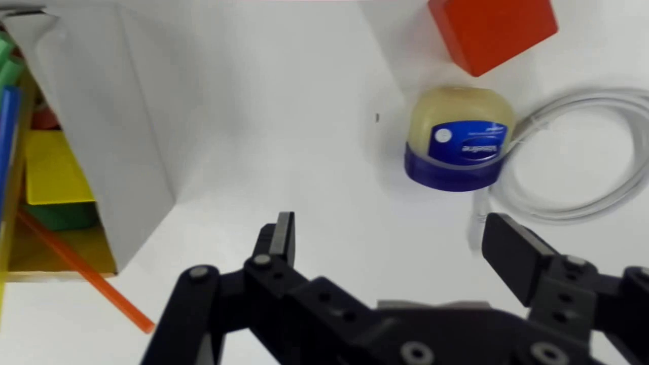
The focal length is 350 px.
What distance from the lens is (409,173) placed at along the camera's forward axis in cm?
27.0

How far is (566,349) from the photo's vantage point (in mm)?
70

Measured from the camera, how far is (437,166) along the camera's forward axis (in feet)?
0.829

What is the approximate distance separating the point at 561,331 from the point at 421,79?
21.8cm

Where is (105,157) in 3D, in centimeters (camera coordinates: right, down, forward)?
(-14.3, -1.6, 23.2)

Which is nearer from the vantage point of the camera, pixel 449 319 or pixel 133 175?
pixel 449 319

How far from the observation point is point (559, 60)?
250mm

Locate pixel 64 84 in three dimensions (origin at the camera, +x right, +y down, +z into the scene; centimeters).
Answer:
(-14.5, -5.5, 19.7)

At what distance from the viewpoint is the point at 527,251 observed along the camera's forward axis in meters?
0.126

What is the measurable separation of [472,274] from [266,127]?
252 millimetres

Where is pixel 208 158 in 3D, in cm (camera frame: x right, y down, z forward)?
(-10.0, -2.1, 31.1)

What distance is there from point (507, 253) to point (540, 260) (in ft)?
0.072

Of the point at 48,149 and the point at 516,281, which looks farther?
the point at 48,149

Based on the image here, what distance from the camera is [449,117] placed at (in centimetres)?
23.6

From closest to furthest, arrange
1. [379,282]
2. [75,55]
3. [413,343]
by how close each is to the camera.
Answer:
[413,343], [75,55], [379,282]

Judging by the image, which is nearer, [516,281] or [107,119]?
[516,281]

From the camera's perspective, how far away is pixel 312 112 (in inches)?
11.13

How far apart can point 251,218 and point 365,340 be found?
277 mm

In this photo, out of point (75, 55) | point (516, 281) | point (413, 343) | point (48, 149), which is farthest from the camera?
point (48, 149)

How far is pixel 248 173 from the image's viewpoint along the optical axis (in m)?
0.316

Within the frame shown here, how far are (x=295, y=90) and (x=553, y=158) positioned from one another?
219mm

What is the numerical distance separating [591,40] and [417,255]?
0.729 feet

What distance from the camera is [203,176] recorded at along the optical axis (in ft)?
1.053
